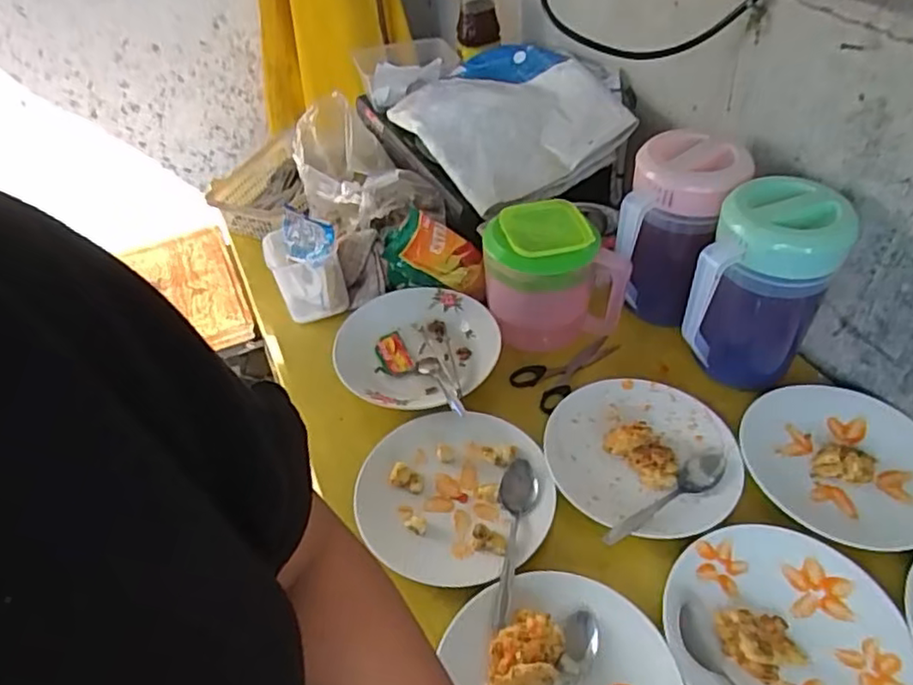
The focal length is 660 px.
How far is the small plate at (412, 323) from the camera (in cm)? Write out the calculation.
Edge pixels: (332, 347), (502, 347)
Real span parallel to the image plane ≈ 21.1 cm
Apparent span = 502 − 332 = 170 px
Distance from the camera = focal length × real span / apparent span = 660 × 21.1 / 170 = 81.9 cm
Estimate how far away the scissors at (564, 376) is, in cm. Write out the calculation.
Edge pixels: (544, 414), (618, 344)
Real span parallel to the image plane ≈ 12.6 cm
Apparent span = √((618 − 544)² + (414 − 344)²) = 102 px
Distance from the camera = focal length × real span / apparent span = 660 × 12.6 / 102 = 81.5 cm
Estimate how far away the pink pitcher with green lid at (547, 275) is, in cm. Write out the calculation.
Edge pixels: (551, 199), (551, 350)
Real span parallel to the image plane ≈ 18.6 cm
Apparent span = 350 − 199 = 151 px
Distance from the camera = focal length × real span / apparent span = 660 × 18.6 / 151 = 81.3 cm
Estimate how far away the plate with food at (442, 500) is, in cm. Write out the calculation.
Edge pixels: (353, 500), (556, 500)
Real span parallel to the image plane ≈ 20.9 cm
Apparent span = 556 − 353 = 203 px
Distance from the camera = focal length × real span / apparent span = 660 × 20.9 / 203 = 68.0 cm
